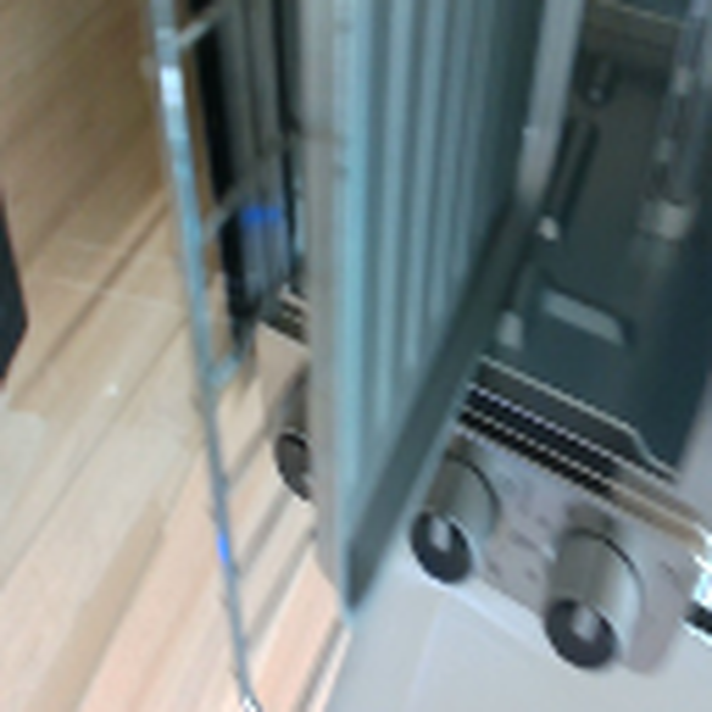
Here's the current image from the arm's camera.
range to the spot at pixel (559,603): 0.259 meters
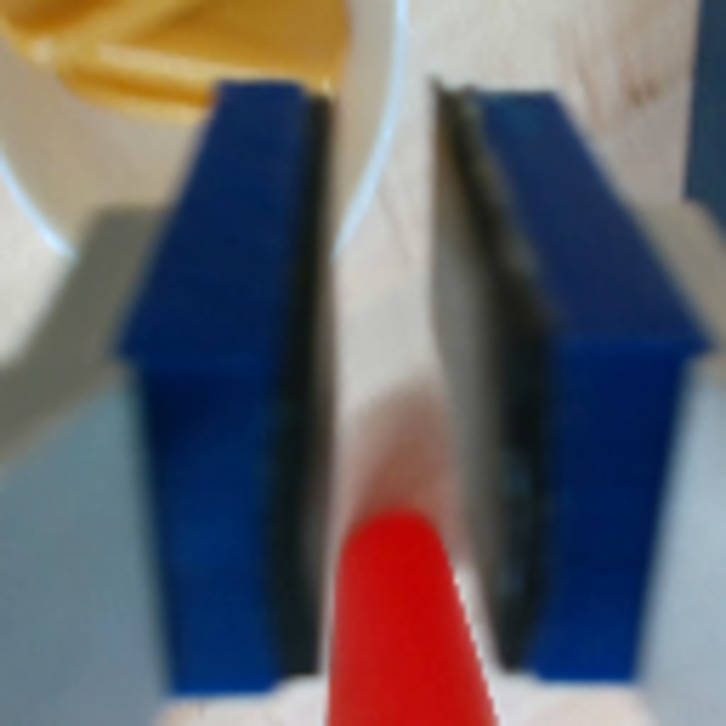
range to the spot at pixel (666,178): 0.246 meters
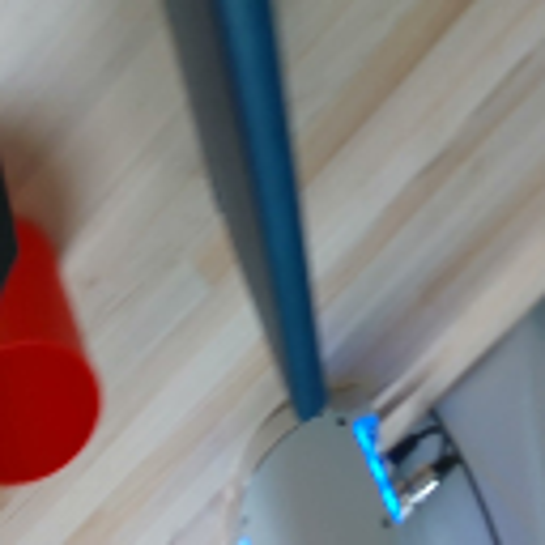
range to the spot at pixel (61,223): 0.310 meters
